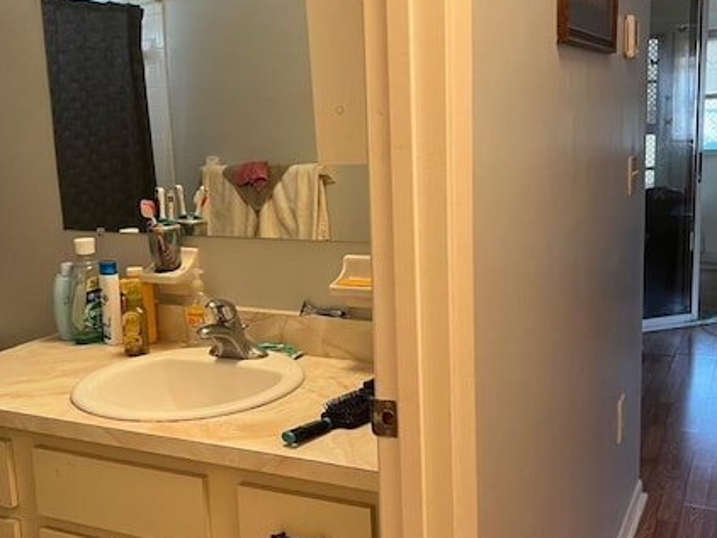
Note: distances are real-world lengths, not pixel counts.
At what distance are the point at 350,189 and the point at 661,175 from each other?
3.73 meters

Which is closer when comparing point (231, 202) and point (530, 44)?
point (530, 44)

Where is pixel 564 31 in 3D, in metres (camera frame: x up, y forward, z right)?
(0.42, 1.50, 0.36)

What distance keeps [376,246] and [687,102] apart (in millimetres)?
4419

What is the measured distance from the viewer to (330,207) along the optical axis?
1.89m

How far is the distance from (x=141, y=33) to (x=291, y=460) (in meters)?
1.15

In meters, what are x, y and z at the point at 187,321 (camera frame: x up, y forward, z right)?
(-0.13, 2.01, -0.41)

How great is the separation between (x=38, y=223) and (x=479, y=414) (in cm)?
144

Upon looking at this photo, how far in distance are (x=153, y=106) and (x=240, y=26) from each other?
0.98ft

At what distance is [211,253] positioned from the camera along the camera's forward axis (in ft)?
6.66

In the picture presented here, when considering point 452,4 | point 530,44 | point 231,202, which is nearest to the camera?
point 452,4

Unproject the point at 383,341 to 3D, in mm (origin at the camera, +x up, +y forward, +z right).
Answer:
(-97, 1134, 33)

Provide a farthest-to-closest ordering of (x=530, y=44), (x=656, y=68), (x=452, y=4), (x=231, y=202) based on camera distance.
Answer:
(x=656, y=68)
(x=231, y=202)
(x=530, y=44)
(x=452, y=4)

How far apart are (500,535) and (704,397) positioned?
2876 mm

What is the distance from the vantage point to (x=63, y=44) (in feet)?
6.78

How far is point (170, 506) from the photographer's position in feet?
4.99

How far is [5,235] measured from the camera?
2.23m

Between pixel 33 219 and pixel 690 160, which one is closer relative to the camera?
pixel 33 219

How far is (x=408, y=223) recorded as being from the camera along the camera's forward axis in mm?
1083

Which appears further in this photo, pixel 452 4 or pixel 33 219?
pixel 33 219

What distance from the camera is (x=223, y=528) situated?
1.50 meters

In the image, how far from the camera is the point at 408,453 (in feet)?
3.77

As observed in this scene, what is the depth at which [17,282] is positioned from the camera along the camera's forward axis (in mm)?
2245
